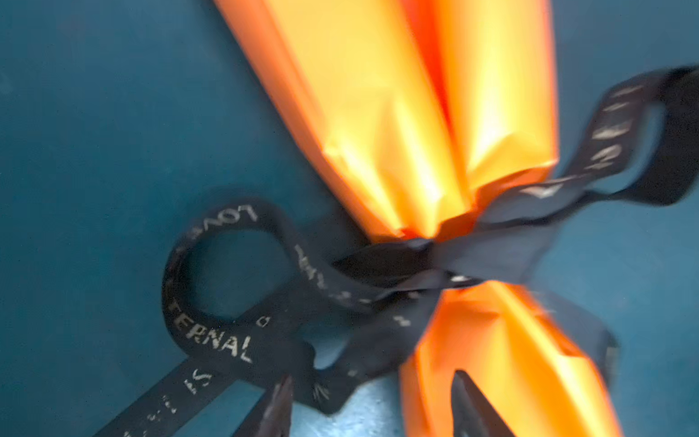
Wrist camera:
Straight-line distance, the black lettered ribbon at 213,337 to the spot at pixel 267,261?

About 4.4 centimeters.

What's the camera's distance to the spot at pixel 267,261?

About 17.8 centimeters.

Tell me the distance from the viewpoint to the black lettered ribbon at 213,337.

About 15.7 centimeters.

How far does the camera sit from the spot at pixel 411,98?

About 12.7 centimeters.

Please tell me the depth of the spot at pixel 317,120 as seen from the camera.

About 12.8 centimeters.

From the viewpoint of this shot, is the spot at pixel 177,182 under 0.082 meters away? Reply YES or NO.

NO.

